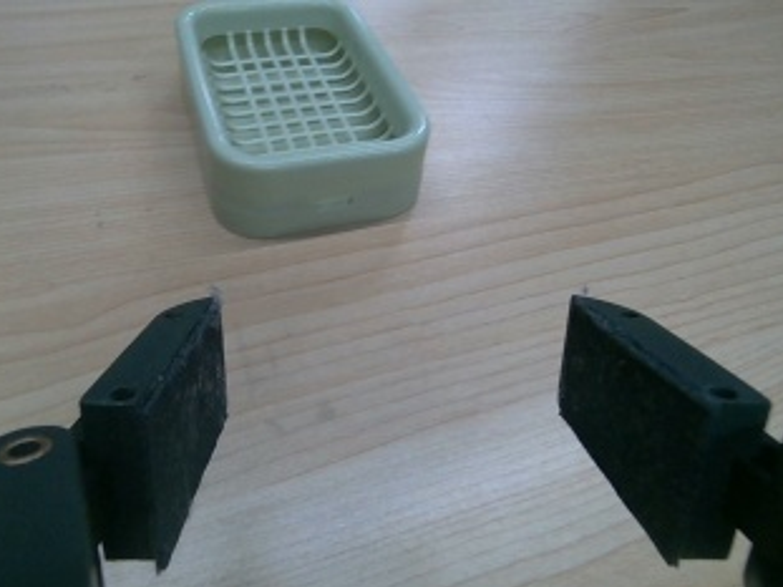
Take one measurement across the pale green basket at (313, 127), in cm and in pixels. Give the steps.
Physical size ≈ 8.3 cm
Opposite edges: (199, 127), (411, 92)
Apparent size = √((411 - 199)² + (127 - 92)²) = 215 px
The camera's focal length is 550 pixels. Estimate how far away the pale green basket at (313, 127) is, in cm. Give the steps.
Depth = focal length × physical size / apparent size = 550 × 8.3 / 215 = 21.2 cm
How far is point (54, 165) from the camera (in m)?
0.225
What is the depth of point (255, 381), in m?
0.174
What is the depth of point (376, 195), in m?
0.209
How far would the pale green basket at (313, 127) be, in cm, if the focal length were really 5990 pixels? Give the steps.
Depth = focal length × physical size / apparent size = 5990 × 8.3 / 215 = 231.2 cm
